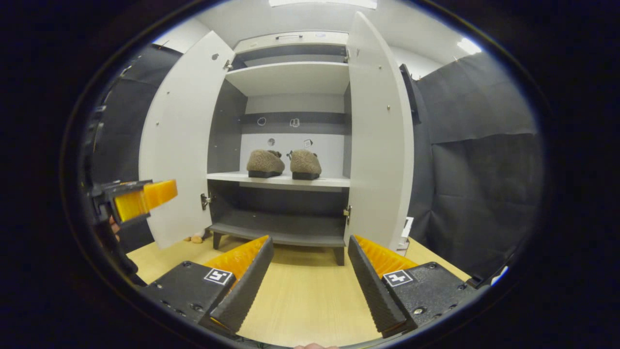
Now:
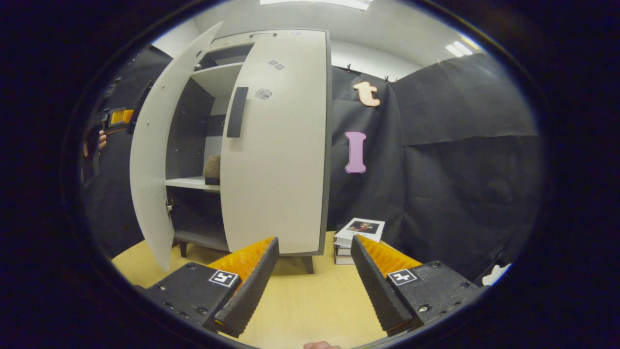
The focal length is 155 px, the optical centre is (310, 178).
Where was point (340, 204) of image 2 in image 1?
hidden
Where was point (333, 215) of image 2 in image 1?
hidden
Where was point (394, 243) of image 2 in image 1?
[419, 241]
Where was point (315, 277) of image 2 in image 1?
[345, 269]
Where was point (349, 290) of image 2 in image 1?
hidden
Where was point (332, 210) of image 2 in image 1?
hidden
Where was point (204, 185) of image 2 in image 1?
[247, 178]
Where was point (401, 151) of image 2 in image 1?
[430, 149]
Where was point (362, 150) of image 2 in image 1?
hidden
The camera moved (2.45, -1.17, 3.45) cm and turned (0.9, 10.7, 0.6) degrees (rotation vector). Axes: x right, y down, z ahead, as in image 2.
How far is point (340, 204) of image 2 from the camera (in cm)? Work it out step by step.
Match in image 1: hidden, so can't triangulate
Depth ≈ 96.0 cm
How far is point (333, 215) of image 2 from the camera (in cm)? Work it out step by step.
Match in image 1: hidden, so can't triangulate
Depth ≈ 96.1 cm
